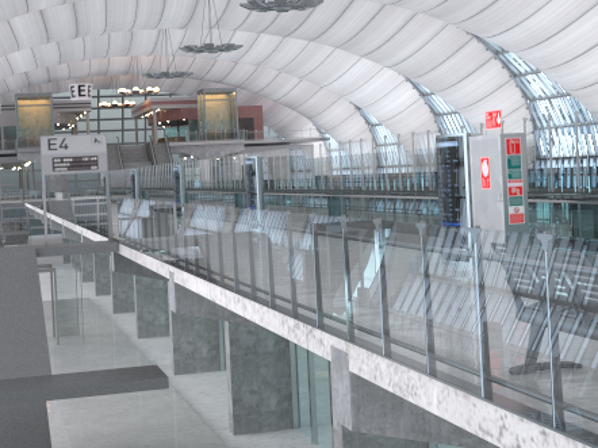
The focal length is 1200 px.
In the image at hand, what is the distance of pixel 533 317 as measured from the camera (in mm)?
6620

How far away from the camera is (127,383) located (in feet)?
70.4

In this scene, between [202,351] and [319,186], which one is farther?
[202,351]

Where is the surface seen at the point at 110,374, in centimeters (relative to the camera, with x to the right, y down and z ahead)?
(-344, 273, 2234)

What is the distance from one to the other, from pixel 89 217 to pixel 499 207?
22.2 m

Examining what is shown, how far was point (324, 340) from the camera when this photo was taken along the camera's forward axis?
11017 millimetres

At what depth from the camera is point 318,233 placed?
1093 centimetres

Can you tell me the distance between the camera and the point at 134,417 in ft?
108

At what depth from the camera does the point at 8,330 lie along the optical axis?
79.2 feet

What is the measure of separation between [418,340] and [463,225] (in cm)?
856

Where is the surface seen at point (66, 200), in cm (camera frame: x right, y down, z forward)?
(-874, -89, 4589)

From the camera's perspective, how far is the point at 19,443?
84.3ft

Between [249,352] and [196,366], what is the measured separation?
10182 mm

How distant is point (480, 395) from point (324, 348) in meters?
3.71

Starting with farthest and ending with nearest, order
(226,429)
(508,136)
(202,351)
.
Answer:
(202,351) → (226,429) → (508,136)

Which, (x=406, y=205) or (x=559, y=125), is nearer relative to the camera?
(x=559, y=125)

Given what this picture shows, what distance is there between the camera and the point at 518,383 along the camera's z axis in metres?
6.87

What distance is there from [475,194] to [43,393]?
355 inches

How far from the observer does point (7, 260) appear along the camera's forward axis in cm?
2714

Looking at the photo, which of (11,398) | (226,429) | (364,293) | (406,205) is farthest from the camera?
(226,429)

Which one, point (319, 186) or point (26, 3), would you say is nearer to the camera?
point (319, 186)

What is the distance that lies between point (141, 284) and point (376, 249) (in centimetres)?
4122

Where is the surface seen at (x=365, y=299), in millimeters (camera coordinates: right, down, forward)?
(539, 604, 9638)
